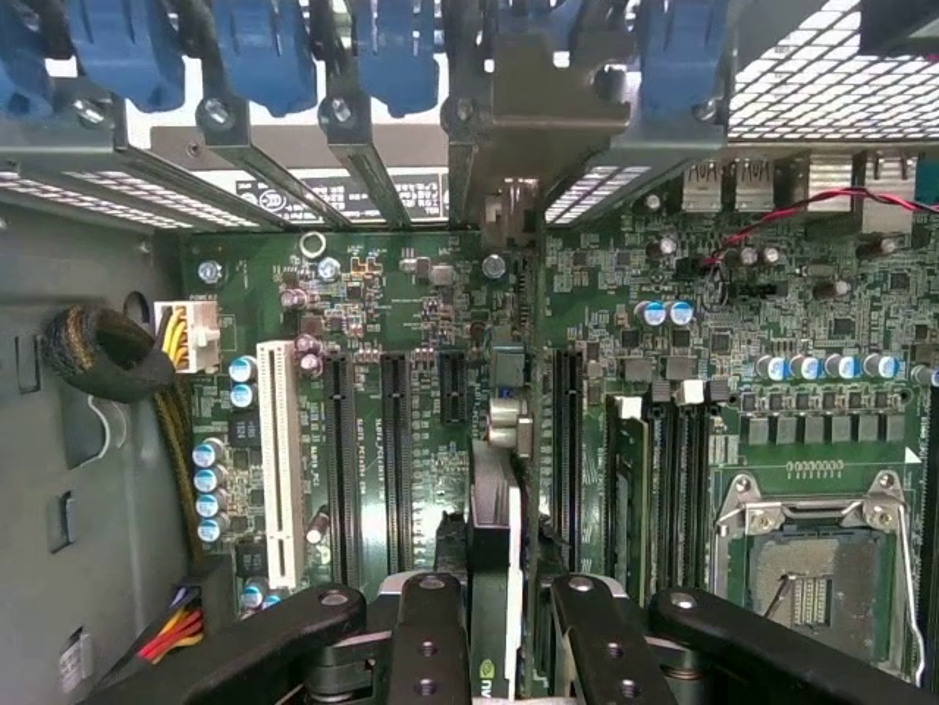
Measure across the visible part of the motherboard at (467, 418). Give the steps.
True size ≈ 27.5 cm
Endpoints: (194, 401), (928, 448)
Size in pixels = √((928 - 194)² + (448 - 401)²) = 736 px
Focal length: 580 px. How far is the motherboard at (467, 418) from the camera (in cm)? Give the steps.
Depth = focal length × true size / size in pixels = 580 × 27.5 / 736 = 21.7 cm
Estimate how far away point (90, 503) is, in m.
0.16
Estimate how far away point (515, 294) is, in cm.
20.8
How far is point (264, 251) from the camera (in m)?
0.20
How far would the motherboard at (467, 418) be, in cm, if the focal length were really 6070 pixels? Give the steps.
Depth = focal length × true size / size in pixels = 6070 × 27.5 / 736 = 226.8 cm
